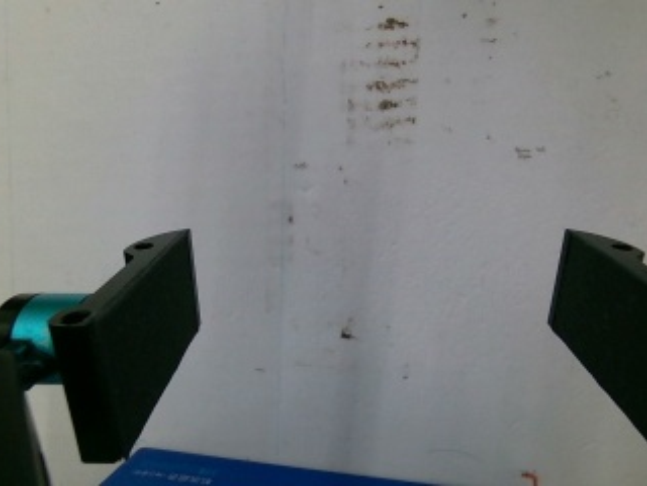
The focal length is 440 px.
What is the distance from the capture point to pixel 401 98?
25.0 centimetres

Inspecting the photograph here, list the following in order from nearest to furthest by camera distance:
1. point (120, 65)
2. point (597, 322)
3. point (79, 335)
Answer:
point (79, 335) → point (597, 322) → point (120, 65)

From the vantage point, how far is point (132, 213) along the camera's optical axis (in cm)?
27.6

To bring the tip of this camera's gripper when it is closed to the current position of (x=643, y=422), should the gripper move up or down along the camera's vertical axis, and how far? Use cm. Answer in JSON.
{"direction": "down", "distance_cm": 2.4}

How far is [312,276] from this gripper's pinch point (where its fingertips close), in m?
0.151

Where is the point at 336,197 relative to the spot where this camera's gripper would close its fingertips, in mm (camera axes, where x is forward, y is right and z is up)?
(145, -5, 34)

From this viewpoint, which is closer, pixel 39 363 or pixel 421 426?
pixel 39 363

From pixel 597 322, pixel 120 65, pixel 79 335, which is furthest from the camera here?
pixel 120 65

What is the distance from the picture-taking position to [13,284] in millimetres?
290

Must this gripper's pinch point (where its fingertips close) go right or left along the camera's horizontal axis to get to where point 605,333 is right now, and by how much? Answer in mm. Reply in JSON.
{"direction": "right", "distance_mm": 44}

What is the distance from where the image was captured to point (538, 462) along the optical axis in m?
0.252

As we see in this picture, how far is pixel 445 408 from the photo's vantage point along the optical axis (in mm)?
257

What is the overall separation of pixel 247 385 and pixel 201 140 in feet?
0.500

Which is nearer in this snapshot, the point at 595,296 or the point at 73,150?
the point at 595,296

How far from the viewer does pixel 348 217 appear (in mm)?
258

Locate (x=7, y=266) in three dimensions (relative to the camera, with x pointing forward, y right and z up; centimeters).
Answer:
(29.0, -20.6, -1.5)

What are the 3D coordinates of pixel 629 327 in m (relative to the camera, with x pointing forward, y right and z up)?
(0.079, 0.057, -0.016)

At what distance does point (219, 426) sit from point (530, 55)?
0.286m

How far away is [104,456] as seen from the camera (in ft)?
0.232

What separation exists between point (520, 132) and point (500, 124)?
0.040 feet

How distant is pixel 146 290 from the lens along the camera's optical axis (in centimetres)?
7.9

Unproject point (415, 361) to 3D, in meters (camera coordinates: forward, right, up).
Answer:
(0.258, 0.054, -0.070)

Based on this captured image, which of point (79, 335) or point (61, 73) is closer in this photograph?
point (79, 335)

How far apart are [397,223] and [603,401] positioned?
0.513 feet

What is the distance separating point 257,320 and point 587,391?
197mm

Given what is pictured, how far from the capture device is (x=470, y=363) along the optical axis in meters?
0.254
